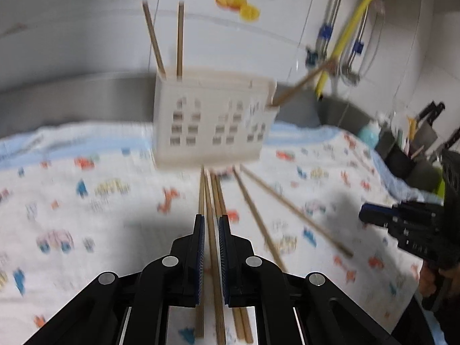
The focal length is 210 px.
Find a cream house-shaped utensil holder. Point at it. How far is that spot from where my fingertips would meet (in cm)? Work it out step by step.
Where the fingertips would meet: at (210, 222), depth ~ 13.1 cm
Cream house-shaped utensil holder: at (212, 118), depth ~ 27.0 cm
Ahead = object depth - fingertip depth = 27.0 - 13.1 = 13.9 cm
Right of the fingertips ~ 0.1 cm
Down from the fingertips ~ -10.3 cm
Total distance = sqrt(ahead**2 + right**2 + down**2) = sqrt(13.9**2 + 0.1**2 + (-10.3)**2) = 17.3 cm
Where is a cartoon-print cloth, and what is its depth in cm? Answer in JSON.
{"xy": [41, 229], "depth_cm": 18.1}
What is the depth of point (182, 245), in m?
0.095
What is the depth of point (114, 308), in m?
0.056
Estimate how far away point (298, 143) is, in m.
0.472
